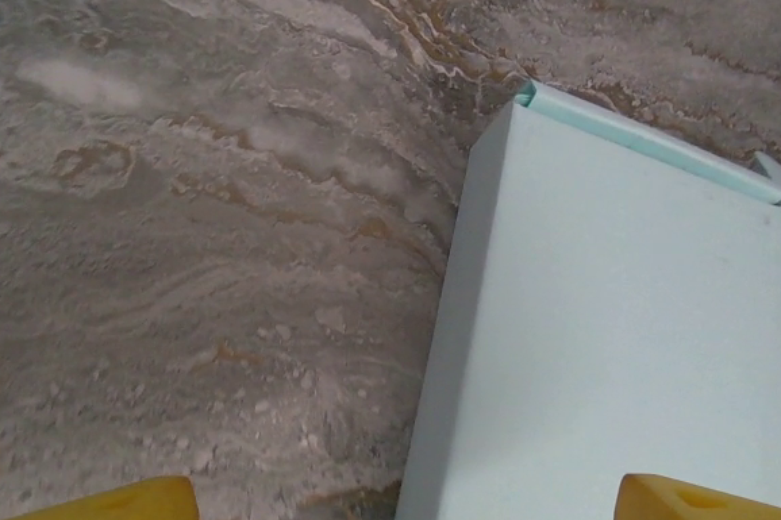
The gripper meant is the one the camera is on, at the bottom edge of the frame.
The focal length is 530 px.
I need to move sideways to line up with the pale aqua-blue card paper box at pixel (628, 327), and the move is 0.065 m to the right.
Ignoring sideways offset, the pale aqua-blue card paper box is ahead of the fingertips along the gripper's axis by 0.067 m.
